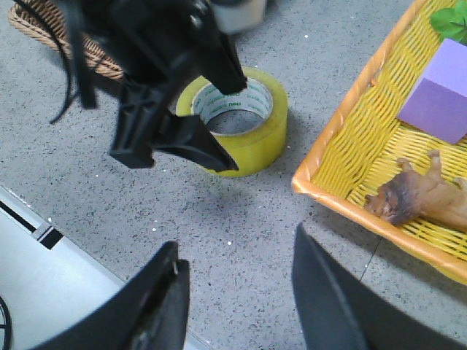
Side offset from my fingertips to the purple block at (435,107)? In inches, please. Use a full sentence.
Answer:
The sideways correction needed to align the end effector with the purple block at (435,107) is 7.1in to the right.
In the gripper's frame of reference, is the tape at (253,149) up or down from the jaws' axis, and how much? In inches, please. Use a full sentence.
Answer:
The gripper's vertical error to the tape at (253,149), expressed in its own frame, is 1.2in down.
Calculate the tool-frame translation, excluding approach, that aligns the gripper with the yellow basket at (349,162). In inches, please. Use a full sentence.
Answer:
In the end effector's frame, pointing the fingers straight at the yellow basket at (349,162) calls for a shift of 3.9in to the right and 1.5in down.
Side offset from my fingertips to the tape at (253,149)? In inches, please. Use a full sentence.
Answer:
The sideways correction needed to align the end effector with the tape at (253,149) is 0.6in to the right.
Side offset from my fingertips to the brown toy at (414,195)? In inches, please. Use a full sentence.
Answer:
The sideways correction needed to align the end effector with the brown toy at (414,195) is 5.6in to the right.
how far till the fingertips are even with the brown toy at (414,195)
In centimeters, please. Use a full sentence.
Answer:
The fingertips would draw even with the brown toy at (414,195) after a forward move of 16.5cm.
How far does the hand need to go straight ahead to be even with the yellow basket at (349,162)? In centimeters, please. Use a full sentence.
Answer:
Projected onto the approach axis, the distance from the fingertips to the yellow basket at (349,162) comes to 20.2cm.
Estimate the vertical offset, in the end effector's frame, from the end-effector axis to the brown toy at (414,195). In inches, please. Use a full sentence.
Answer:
In the gripper's frame, the vertical correction needed to align with the brown toy at (414,195) is 2.0in down.
